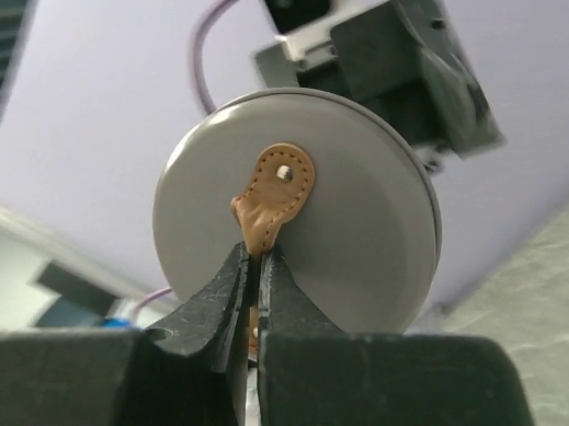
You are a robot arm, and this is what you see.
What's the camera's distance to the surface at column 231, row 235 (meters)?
Close to 0.150 meters.
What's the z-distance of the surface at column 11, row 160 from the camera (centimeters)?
About 78.2 centimeters.
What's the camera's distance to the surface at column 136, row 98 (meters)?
Roughly 0.694 meters from the viewpoint.
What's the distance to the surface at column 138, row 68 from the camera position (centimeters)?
67.0 centimeters, roughly.
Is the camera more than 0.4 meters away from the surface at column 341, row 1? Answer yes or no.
No.
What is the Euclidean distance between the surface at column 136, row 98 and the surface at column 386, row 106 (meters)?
Roughly 0.559 meters in a straight line.
